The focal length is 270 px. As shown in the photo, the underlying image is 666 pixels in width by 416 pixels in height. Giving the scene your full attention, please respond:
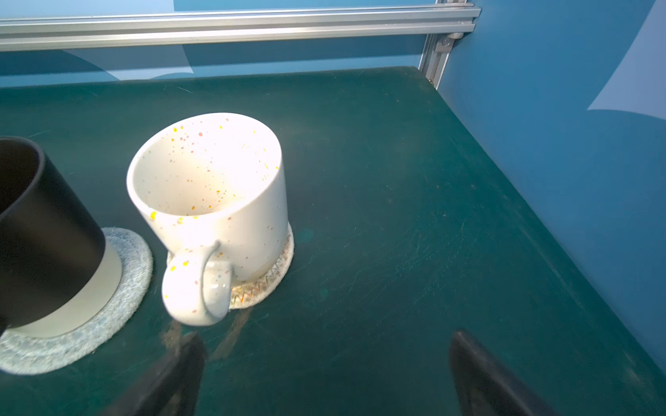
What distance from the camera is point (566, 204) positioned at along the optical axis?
0.940 feet

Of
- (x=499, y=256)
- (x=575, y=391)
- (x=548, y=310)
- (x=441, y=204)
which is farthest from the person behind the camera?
(x=441, y=204)

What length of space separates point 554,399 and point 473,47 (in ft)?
1.309

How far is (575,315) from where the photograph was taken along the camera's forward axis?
0.221 metres

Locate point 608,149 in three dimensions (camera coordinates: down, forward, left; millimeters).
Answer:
(-48, 246, -242)

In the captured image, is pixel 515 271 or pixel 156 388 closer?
pixel 156 388

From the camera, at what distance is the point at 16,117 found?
0.327 metres

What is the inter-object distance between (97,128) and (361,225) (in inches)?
13.90

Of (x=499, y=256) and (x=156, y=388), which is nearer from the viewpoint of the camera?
(x=156, y=388)

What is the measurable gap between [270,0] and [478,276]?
0.419 meters

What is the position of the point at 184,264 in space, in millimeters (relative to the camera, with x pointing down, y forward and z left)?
(25, 125, 71)

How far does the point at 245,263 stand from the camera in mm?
172

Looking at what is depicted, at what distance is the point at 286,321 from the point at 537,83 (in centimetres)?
34.9

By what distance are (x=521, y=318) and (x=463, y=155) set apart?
181 mm

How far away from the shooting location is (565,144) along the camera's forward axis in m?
0.281

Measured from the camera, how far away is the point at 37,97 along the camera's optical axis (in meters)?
0.358

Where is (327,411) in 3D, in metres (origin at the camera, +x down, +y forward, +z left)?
(0.118, 0.173, 0.004)

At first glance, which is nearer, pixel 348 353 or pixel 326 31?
pixel 348 353

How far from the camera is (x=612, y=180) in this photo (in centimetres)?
24.6

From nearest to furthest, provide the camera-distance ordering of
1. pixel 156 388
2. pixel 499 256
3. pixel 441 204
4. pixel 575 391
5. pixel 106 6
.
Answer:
pixel 156 388, pixel 575 391, pixel 499 256, pixel 441 204, pixel 106 6

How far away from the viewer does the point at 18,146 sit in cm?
14.8

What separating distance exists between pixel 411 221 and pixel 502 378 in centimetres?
19.8

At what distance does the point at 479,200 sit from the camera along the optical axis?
28.9 centimetres
